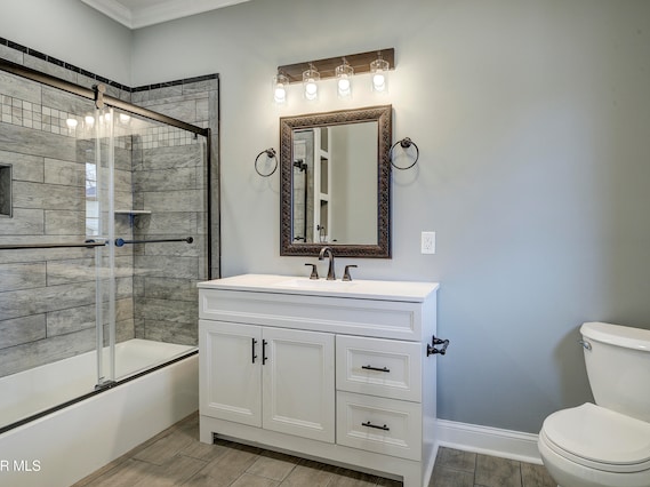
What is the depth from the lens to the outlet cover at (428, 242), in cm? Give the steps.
Edges: (428, 231), (428, 254)
Real size across the view: about 12.9 cm
Apparent size = 254 - 231 = 23 px
Focal length: about 390 px
Depth = focal length * real size / apparent size = 390 * 12.9 / 23 = 218.7 cm
